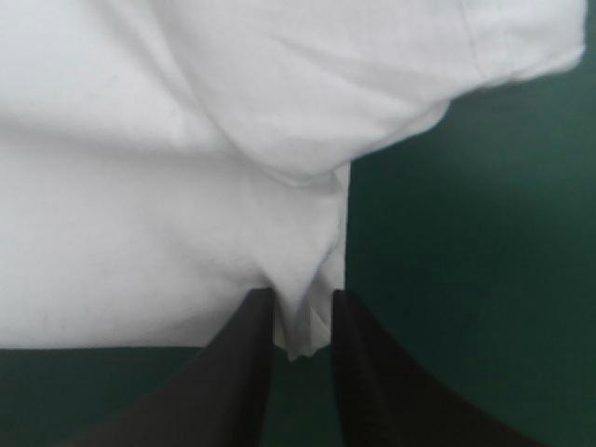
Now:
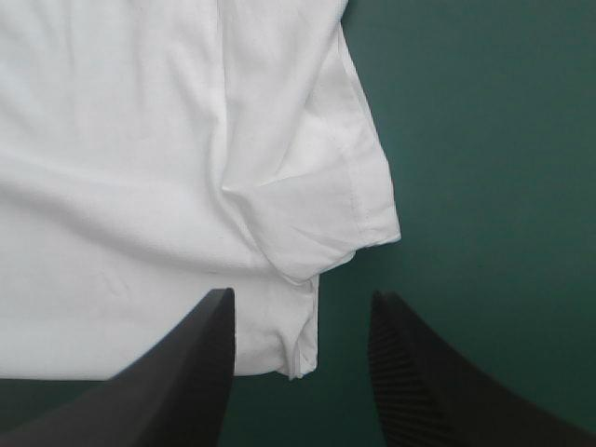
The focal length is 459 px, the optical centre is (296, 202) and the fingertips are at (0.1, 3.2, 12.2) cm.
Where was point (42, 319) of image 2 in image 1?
out of view
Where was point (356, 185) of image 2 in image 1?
out of view
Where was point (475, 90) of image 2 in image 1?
out of view
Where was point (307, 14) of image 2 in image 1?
out of view
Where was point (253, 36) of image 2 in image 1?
out of view
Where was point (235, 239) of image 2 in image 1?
[146, 81]
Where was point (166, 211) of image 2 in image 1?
out of view
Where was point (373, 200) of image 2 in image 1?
out of view
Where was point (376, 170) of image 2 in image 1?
out of view
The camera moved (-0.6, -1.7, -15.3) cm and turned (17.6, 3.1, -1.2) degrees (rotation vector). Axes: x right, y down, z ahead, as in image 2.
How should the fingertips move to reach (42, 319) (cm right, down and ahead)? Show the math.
Same point in image 1: out of view, so can't triangulate
Depth ≈ 28.6 cm
Right of the camera = (x - centre x) · depth / focal length = (42 - 296) · 28.6 / 459 = -15.8 cm
Down from the camera = (y - centre y) · depth / focal length = (319 - 202) · 28.6 / 459 = 7.3 cm
From the fingertips = (right, down, depth) - fingertips = (-15.8, 7.3, 28.6) - (0.1, 3.2, 12.2) = (-15.9, 4.1, 16.4) cm
Would closing now pinch that exact spot? no
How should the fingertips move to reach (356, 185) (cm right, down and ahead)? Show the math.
Same point in image 1: out of view, so can't triangulate
Depth ≈ 24.8 cm
Right of the camera = (x - centre x) · depth / focal length = (356 - 296) · 24.8 / 459 = 3.2 cm
Down from the camera = (y - centre y) · depth / focal length = (185 - 202) · 24.8 / 459 = -0.9 cm
From the fingertips = (right, down, depth) - fingertips = (3.2, -0.9, 24.8) - (0.1, 3.2, 12.2) = (3.1, -4.1, 12.6) cm
Would closing now pinch that exact spot? no
